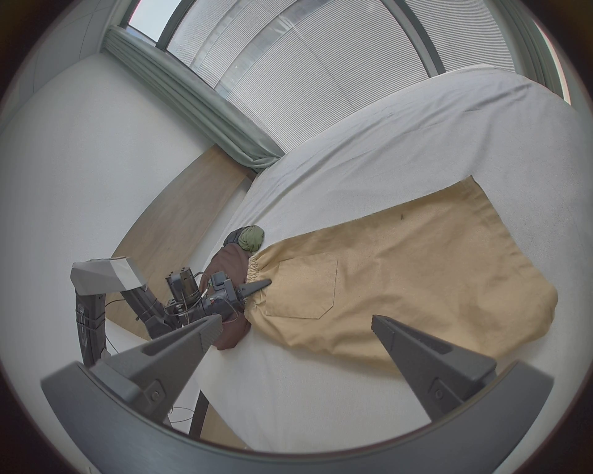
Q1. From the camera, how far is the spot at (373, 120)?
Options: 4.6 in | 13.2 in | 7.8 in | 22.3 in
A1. 22.3 in

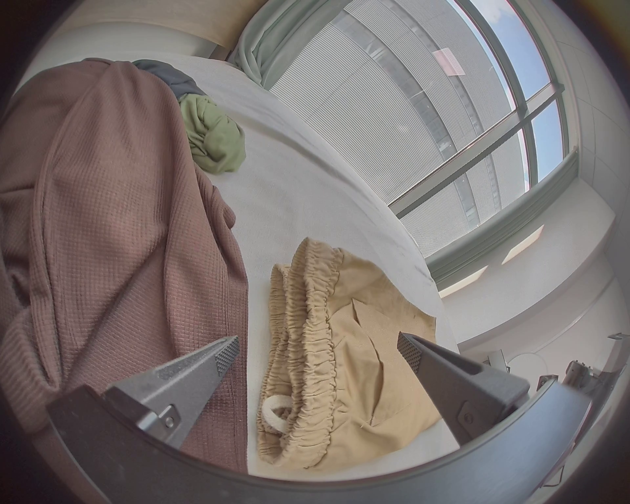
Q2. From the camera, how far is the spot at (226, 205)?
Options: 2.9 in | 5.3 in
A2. 5.3 in

